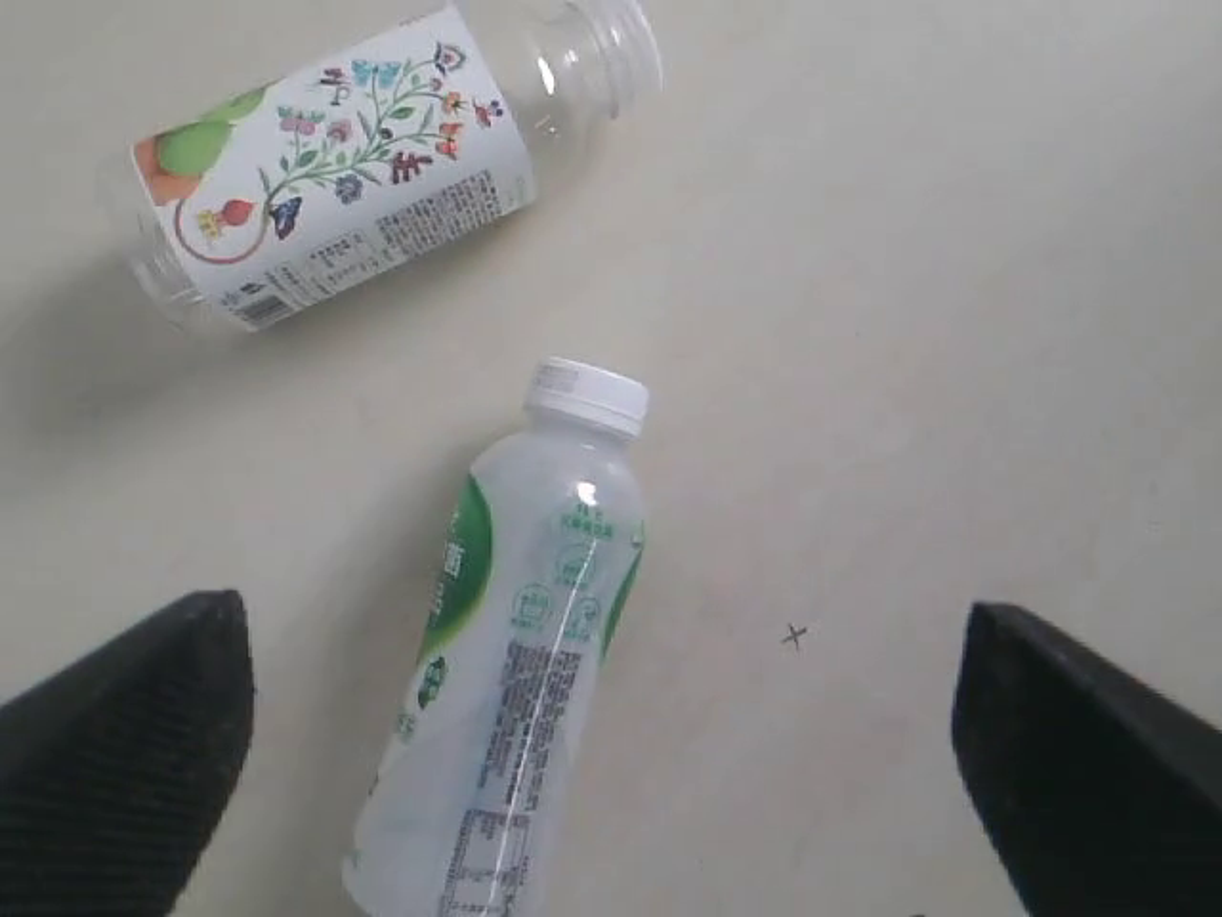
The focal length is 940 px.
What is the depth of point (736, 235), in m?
0.355
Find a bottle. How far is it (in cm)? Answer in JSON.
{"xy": [455, 826], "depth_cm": 27.3}
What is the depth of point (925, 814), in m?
0.340
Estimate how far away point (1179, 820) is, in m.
0.079
